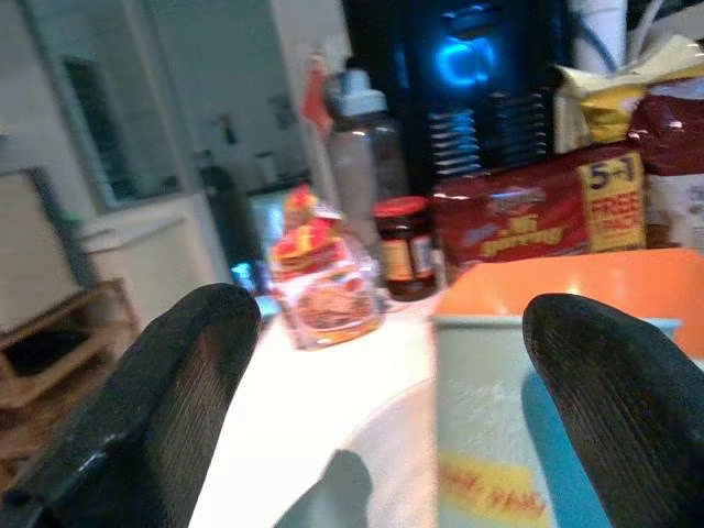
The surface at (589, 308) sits 8.3 cm from the camera.
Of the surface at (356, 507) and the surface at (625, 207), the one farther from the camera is the surface at (625, 207).
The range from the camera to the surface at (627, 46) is 57.0 cm.
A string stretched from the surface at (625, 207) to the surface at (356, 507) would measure 35.0 cm.
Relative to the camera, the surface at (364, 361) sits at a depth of 39.6 cm.
